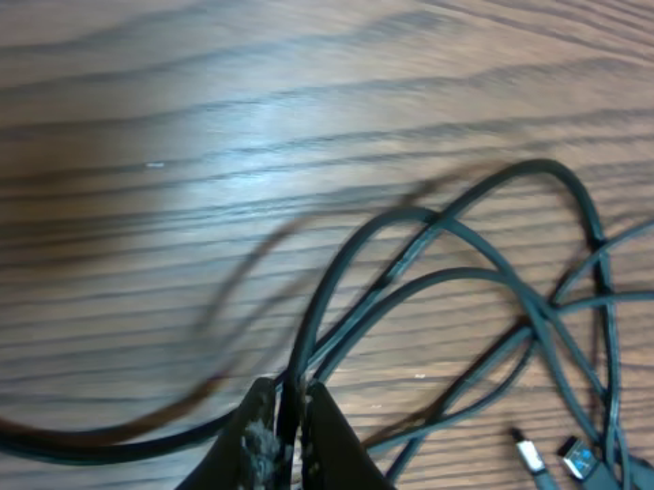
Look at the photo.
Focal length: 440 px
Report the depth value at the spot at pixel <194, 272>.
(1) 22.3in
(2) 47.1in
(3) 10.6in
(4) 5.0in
(4) 5.0in
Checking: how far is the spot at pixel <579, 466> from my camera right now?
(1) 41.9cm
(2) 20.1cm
(2) 20.1cm
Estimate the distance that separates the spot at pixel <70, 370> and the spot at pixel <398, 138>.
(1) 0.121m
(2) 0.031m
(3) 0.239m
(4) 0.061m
(1) 0.121m
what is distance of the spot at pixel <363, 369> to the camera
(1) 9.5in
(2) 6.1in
(2) 6.1in
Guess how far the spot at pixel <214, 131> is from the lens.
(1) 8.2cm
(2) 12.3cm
(2) 12.3cm
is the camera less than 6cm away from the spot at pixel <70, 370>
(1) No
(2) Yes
(1) No
